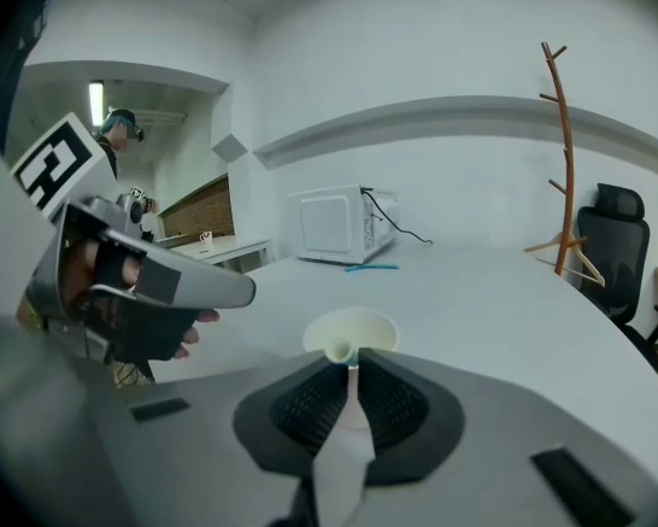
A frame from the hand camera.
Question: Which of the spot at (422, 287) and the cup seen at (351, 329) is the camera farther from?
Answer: the spot at (422, 287)

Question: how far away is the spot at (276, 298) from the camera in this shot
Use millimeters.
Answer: ~427 mm

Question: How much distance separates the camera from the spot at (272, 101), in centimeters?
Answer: ~109.9 cm

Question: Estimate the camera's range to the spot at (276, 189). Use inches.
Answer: ~58.8 in

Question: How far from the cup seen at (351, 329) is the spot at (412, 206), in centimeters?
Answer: ~95.9 cm

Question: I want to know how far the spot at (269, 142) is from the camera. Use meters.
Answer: ~1.220 m

